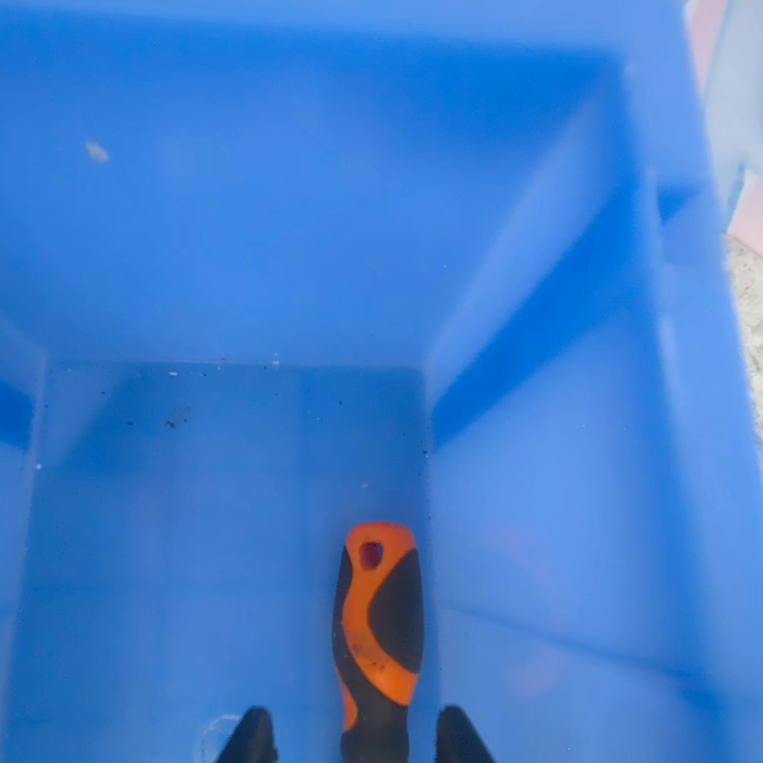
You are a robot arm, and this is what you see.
Q: Is the target, the blue bin located at 191,255, left or right of where the fingers are?
A: left
Q: Quick one: fingertip distance to the screwdriver located at 378,669, in cm?
A: 3.7
Q: how far is the blue bin located at 191,255 in front of gripper along the direction its pointing
(Unit: cm)
A: 5.6
Q: wrist camera vertical offset from the gripper's centerline to the blue bin located at 191,255
(Unit: cm)
A: up: 7.2
